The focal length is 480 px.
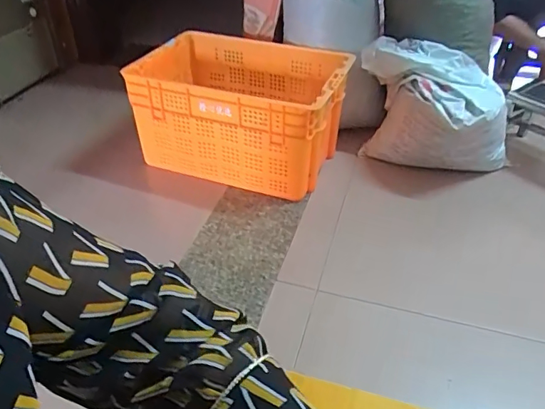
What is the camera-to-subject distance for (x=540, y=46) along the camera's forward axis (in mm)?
2120

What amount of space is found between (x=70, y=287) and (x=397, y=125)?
1422 millimetres

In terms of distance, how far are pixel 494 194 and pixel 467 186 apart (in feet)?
0.269

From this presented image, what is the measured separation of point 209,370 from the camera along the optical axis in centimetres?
28.1

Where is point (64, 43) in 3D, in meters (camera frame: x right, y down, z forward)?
(-0.912, -0.704, 2.086)

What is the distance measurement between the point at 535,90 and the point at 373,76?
24.99 inches

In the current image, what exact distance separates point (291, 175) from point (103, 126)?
110.7 centimetres

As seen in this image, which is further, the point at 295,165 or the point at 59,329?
the point at 295,165

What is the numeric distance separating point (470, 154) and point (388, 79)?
34.5 cm

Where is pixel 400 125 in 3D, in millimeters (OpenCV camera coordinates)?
(414, -254, 1534)

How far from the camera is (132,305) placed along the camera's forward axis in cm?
28.9

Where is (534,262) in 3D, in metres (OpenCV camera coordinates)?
(0.732, 0.162, 1.328)

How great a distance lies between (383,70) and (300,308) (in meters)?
0.799

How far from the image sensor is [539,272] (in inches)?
51.82

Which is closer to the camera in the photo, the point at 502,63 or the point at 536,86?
the point at 536,86

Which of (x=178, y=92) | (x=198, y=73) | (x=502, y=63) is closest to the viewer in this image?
(x=178, y=92)

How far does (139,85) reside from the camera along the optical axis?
132.8 cm

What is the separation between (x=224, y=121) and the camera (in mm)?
1313

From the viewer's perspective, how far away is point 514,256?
135.0 cm

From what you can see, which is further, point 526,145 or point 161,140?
point 526,145

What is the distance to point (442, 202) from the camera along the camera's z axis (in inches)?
57.09

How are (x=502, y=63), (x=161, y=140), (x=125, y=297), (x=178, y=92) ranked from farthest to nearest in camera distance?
(x=502, y=63) → (x=161, y=140) → (x=178, y=92) → (x=125, y=297)

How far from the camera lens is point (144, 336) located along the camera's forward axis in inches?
11.65
